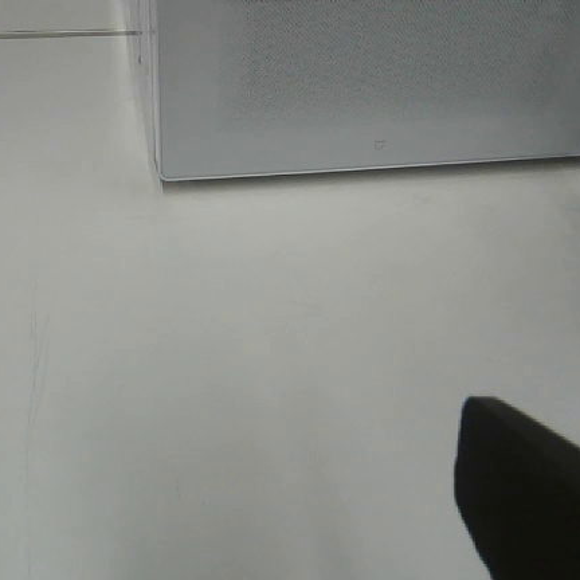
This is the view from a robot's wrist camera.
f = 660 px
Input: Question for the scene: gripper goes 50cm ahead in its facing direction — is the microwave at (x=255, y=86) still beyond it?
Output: No.
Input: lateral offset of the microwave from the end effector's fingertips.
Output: 3.1cm to the right.
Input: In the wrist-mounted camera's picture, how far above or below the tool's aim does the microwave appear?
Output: 4.2cm up.
